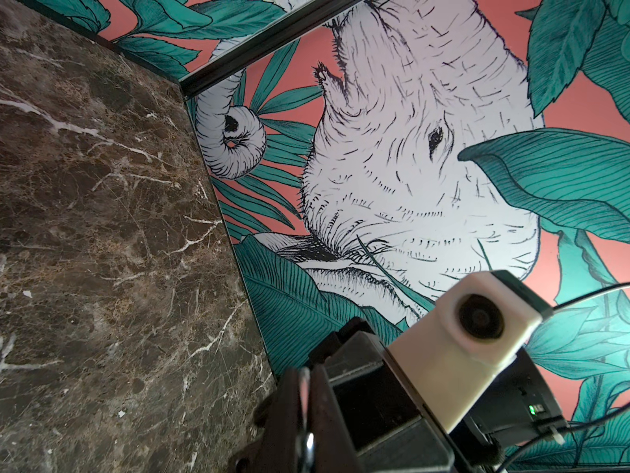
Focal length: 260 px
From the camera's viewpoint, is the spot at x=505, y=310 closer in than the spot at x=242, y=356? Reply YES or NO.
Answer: YES
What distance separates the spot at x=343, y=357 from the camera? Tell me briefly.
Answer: Maybe 14.4 cm.
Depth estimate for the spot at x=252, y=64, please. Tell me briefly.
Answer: Approximately 59.7 cm.
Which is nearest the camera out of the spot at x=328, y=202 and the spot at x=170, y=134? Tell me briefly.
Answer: Closer: the spot at x=170, y=134
